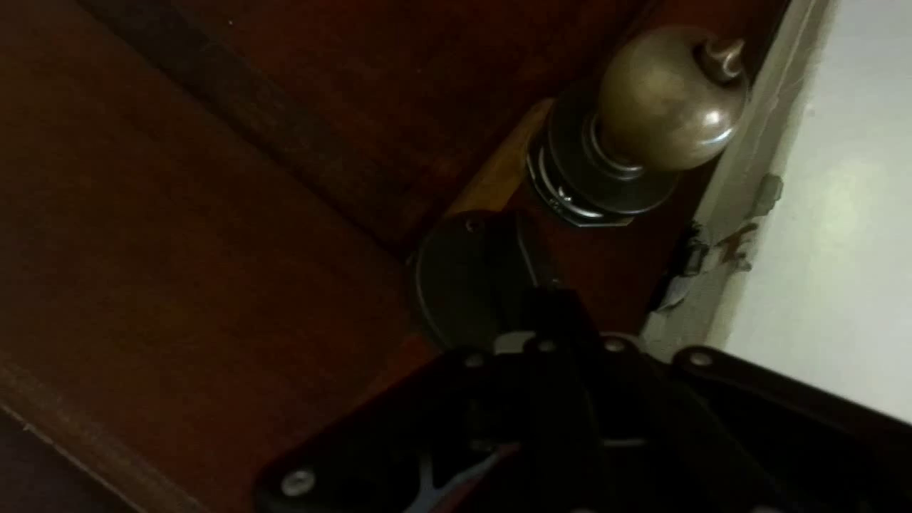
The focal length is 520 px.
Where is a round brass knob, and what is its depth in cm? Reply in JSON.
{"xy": [672, 91], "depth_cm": 17.9}
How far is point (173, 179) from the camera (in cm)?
17.4
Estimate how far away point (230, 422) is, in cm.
15.2
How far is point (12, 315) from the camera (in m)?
0.145
